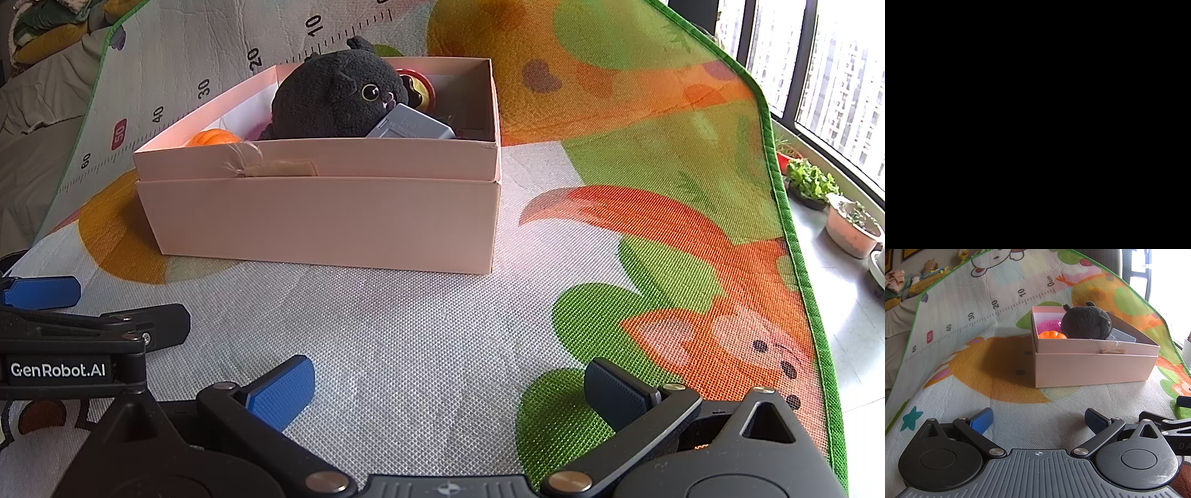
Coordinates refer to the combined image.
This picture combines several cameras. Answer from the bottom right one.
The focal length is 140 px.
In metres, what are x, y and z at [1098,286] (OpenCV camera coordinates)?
(0.190, -0.275, 0.354)

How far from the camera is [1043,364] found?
164mm

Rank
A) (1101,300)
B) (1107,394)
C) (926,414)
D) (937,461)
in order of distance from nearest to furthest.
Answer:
(937,461), (926,414), (1107,394), (1101,300)

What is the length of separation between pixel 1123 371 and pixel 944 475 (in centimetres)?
21.7

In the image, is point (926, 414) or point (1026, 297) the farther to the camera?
point (1026, 297)

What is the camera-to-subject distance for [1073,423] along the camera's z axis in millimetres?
145

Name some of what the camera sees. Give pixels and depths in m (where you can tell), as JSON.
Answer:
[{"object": "orange pumpkin toy", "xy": [1052, 335]}, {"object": "pink cardboard box", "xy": [1093, 369], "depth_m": 0.173}, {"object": "colourful play mat", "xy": [961, 326], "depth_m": 0.435}, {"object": "black plush cat", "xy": [1086, 322], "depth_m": 0.202}, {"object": "grey flat case", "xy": [1122, 336], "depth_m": 0.203}, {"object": "pink ball", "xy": [1049, 324], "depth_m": 0.278}]

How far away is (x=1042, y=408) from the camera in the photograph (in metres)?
0.16

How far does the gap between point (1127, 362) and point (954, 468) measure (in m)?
0.21

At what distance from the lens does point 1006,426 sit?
143mm

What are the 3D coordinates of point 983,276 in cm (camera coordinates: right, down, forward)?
(-19.3, -35.6, 40.0)

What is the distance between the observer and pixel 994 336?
0.32 meters

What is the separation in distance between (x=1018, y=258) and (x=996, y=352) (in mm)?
398

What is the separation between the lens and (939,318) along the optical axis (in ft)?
1.43

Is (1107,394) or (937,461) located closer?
(937,461)

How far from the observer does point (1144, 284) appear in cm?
171.8

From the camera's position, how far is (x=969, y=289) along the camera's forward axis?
41.7 cm

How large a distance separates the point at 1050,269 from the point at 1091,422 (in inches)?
18.90
